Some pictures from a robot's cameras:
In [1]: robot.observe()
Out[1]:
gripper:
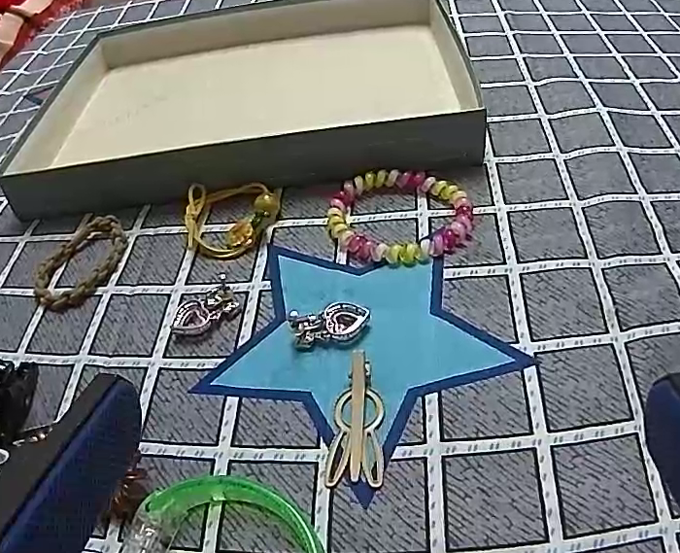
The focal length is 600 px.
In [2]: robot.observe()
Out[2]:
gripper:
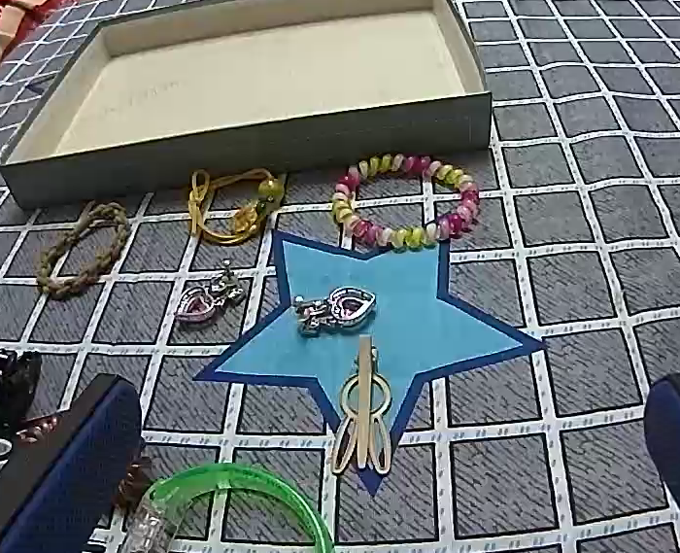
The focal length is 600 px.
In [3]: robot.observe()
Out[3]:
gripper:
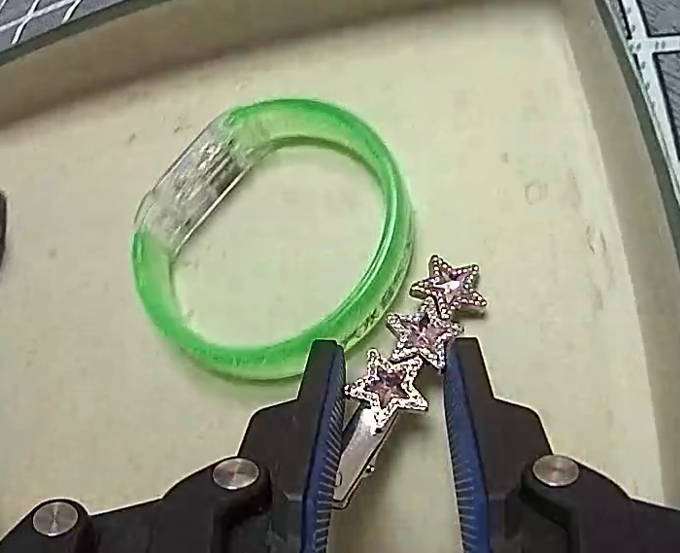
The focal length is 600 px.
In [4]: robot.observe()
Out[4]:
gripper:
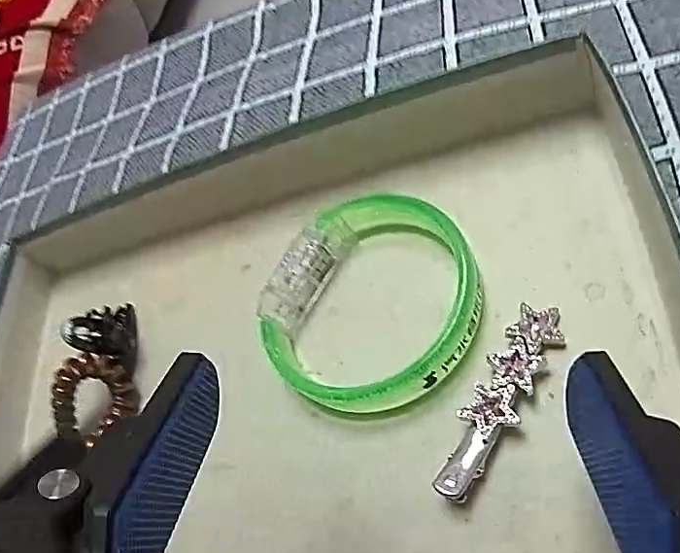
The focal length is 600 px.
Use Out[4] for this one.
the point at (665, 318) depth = 0.154 m
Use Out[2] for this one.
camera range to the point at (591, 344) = 0.221 m
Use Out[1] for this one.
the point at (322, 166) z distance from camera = 0.315 m
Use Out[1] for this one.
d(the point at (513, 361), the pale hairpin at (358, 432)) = 0.068 m
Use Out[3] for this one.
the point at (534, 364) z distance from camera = 0.129 m
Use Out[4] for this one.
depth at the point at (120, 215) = 0.257 m
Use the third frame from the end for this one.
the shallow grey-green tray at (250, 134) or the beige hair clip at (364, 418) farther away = the shallow grey-green tray
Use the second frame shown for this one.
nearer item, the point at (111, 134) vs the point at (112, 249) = the point at (112, 249)
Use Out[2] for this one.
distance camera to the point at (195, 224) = 0.295 m
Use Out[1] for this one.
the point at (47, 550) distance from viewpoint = 0.072 m
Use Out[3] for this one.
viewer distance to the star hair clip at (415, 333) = 0.134 m
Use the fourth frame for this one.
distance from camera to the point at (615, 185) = 0.181 m
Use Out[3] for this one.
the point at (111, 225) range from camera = 0.181 m
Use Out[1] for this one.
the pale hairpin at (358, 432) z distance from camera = 0.216 m
